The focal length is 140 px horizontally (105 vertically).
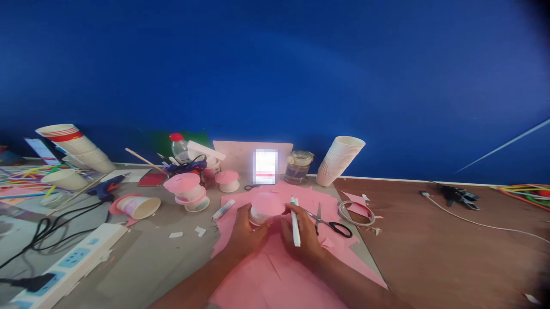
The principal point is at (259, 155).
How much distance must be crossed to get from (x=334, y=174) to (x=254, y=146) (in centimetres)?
28.2

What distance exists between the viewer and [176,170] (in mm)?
377

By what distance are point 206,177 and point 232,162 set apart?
12.1cm

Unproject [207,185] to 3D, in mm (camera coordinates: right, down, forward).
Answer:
(-183, 142, 481)

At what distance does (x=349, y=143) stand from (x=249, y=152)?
29.0cm

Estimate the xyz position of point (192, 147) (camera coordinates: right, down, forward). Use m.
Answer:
(-0.202, -0.028, 0.410)

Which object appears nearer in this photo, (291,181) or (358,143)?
(358,143)

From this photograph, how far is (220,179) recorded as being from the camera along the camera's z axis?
1.388ft

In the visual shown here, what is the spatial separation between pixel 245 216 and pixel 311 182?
294 mm

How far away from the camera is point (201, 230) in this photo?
13.50 inches

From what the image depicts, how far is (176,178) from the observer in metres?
0.325

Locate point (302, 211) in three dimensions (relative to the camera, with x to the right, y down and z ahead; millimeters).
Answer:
(90, 157, 285)

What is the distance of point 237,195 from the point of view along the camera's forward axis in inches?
17.43

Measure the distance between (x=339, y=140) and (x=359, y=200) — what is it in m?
0.272

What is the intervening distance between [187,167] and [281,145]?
0.289 m

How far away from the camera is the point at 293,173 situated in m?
0.444

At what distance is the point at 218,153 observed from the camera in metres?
0.458

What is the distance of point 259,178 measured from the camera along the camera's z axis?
49.1 cm

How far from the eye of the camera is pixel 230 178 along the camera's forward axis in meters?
0.432
